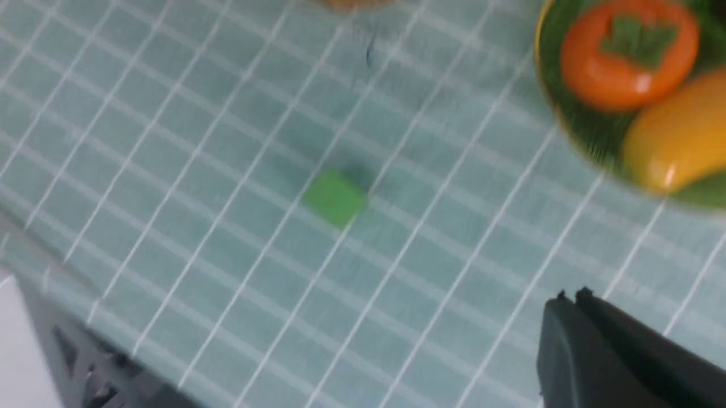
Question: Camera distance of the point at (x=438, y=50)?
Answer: 16.3 inches

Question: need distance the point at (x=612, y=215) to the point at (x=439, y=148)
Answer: 5.4 inches

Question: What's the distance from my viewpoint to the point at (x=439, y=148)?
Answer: 16.0 inches

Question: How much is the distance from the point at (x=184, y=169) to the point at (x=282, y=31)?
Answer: 5.6 inches

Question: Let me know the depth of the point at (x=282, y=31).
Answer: 17.1 inches

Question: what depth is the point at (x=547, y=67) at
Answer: 14.6 inches

